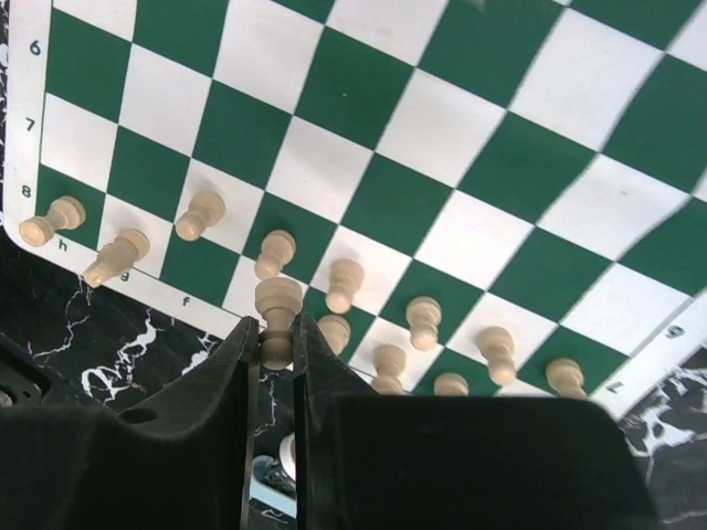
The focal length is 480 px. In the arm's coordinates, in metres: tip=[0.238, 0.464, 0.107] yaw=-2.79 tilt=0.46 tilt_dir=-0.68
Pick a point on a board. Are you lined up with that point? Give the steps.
Board: pixel (504, 148)
Going straight down, the gripper lands at: (282, 313)
Offset right in the image ~ 0.070 m
Offset up in the image ~ 0.040 m
Image right, in the arm's axes = (cos(yaw), sin(yaw)) = (cos(-2.79), sin(-2.79)) = (-0.939, -0.344)
Image up, in the arm's axes = (-sin(yaw), cos(yaw)) = (0.344, -0.939)
Move = offset right * image right + offset up * image up = 0.070 * (-0.939, -0.344) + 0.040 * (0.344, -0.939) = (-0.052, -0.062) m
Goal = tip + move = (0.238, 0.464) + (-0.052, -0.062) = (0.186, 0.402) m
Distance to move = sqrt((-0.052)**2 + (-0.062)**2) = 0.081 m
Lined up (within 0.02 m)? 0.081 >= 0.02, so no
